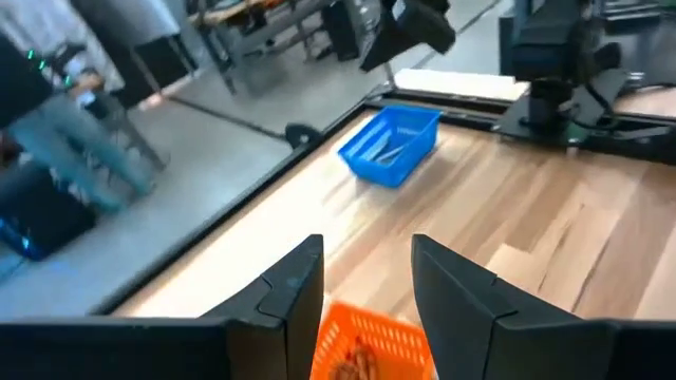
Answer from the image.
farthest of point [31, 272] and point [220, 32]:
point [220, 32]
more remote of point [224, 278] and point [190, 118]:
point [190, 118]
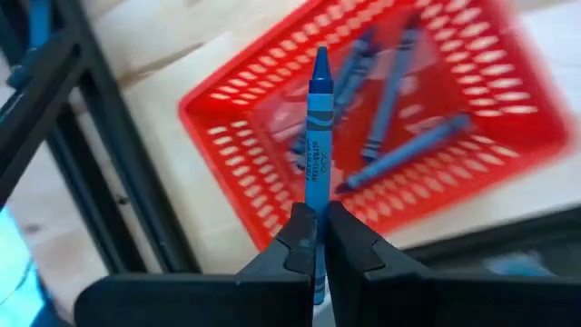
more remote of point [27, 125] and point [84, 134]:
point [84, 134]
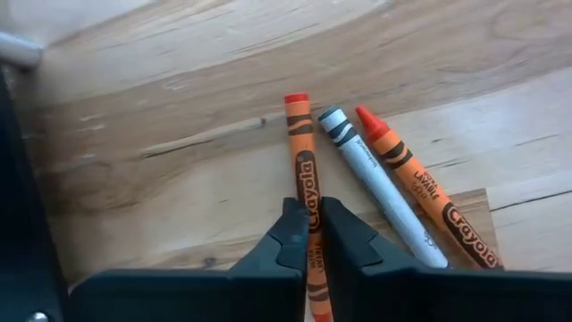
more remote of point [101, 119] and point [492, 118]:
point [101, 119]
